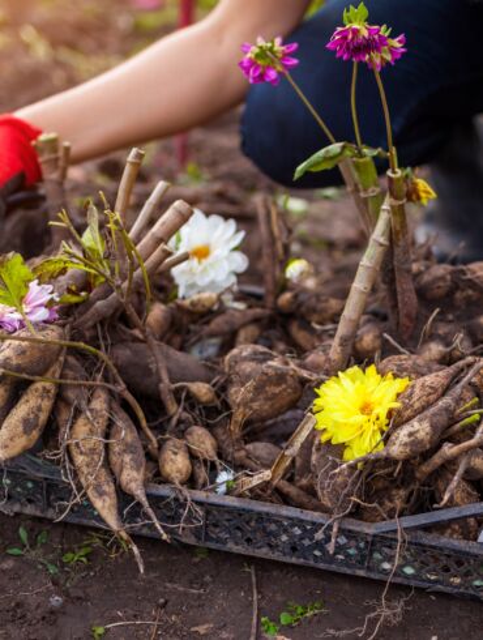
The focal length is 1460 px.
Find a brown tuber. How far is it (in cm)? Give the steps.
Pixel: (175, 461)
Edges: (171, 438), (178, 485)
Size in pixels = √((178 − 171)² + (485 − 438)²) = 48 px
True size ≈ 4.9 cm
Distance from the camera = focal length × true size / size in pixels = 1460 × 4.9 / 48 = 149.0 cm
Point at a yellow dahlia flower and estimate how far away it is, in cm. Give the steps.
Pixel: (357, 409)
Edges: (332, 443), (388, 374)
Size in pixels = √((388 − 332)² + (443 − 374)²) = 89 px
True size ≈ 8.9 cm
Distance from the camera = focal length × true size / size in pixels = 1460 × 8.9 / 89 = 146.0 cm
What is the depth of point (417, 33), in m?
1.906
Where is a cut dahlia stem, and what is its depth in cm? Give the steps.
Pixel: (360, 291)
Edges: (332, 372), (388, 197)
Size in pixels = √((388 − 332)² + (372 − 197)²) = 184 px
True size ≈ 19.1 cm
Distance from the camera = focal length × true size / size in pixels = 1460 × 19.1 / 184 = 151.6 cm
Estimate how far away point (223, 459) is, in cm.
156.7
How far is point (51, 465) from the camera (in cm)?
150.8
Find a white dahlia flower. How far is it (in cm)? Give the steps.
Pixel: (208, 255)
Edges: (197, 293), (218, 216)
Size in pixels = √((218 − 197)² + (293 − 216)²) = 80 px
True size ≈ 9.6 cm
Distance from the camera = focal length × true size / size in pixels = 1460 × 9.6 / 80 = 175.2 cm
